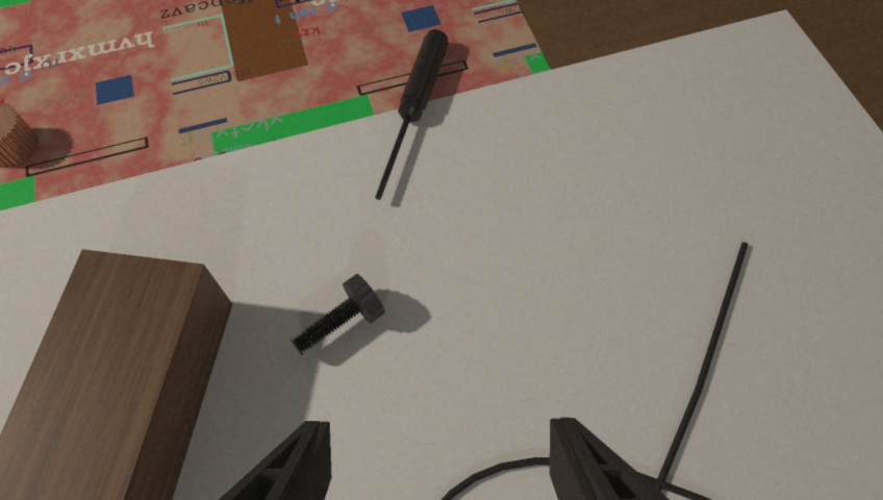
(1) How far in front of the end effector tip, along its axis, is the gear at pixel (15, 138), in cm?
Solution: 26.5 cm
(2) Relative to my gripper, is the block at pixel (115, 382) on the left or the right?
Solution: Left
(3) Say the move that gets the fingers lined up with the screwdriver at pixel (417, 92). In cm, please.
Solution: 1.2 cm to the left, then 8.6 cm up
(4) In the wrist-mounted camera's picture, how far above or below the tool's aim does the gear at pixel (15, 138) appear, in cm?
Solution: 5.9 cm up
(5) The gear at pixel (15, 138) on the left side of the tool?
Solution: Yes
